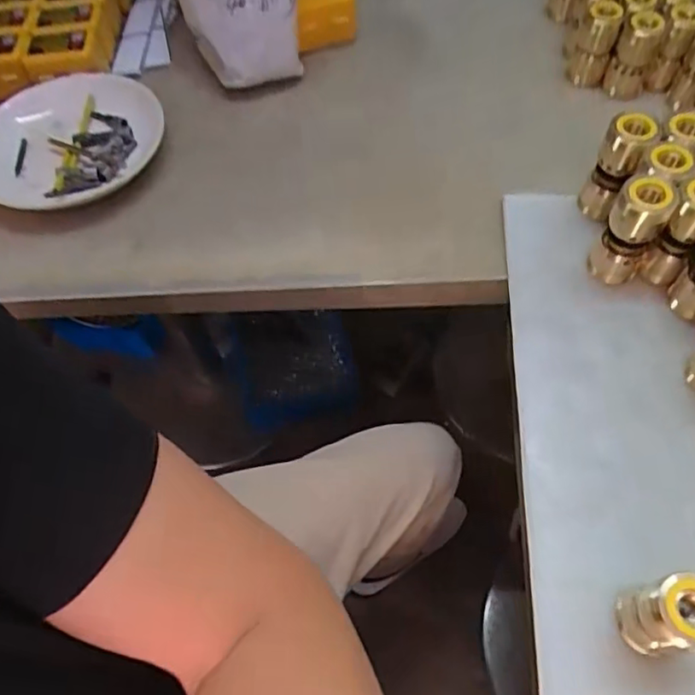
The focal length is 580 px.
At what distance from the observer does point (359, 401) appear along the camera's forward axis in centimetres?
124.7

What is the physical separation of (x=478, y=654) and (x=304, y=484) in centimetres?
59.1

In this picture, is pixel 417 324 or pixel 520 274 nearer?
pixel 520 274

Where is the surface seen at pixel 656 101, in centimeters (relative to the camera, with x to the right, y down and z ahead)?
(33.8, -26.8, 65.9)

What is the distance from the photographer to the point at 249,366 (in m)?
1.222

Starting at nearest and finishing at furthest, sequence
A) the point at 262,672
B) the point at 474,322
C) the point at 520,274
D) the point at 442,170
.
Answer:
1. the point at 262,672
2. the point at 520,274
3. the point at 442,170
4. the point at 474,322

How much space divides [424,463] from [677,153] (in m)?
0.359

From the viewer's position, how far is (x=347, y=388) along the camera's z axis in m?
1.244

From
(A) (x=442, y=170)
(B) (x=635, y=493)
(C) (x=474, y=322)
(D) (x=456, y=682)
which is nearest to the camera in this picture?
(B) (x=635, y=493)

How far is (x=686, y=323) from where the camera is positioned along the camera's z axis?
49.2cm

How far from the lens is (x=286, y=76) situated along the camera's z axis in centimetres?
65.8

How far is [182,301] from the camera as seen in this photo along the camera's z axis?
55.8 cm

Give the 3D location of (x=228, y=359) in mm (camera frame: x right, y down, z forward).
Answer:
(-260, 27, 1259)

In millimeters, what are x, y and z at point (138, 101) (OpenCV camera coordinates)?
(-223, -262, 629)

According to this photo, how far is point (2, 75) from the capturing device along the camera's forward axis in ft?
2.138

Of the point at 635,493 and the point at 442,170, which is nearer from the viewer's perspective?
the point at 635,493

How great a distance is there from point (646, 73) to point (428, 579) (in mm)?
864

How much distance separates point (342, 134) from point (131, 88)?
9.32 inches

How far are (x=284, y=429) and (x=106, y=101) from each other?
76.9 centimetres

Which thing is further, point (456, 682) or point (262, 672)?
point (456, 682)

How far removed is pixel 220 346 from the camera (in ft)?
4.123

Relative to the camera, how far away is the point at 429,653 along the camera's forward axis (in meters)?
0.991

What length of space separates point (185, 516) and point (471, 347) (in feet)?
3.435
